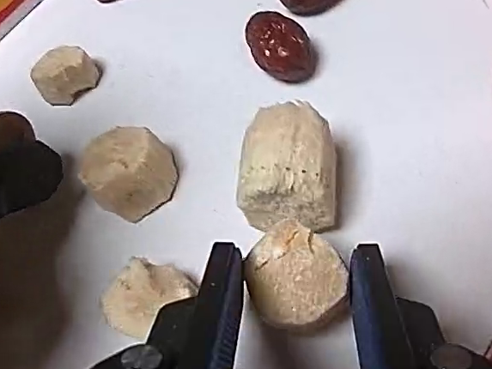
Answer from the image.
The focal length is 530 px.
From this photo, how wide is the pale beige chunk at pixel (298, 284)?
Close to 1.0 inches.

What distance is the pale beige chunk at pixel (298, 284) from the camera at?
4.5 inches from the camera.

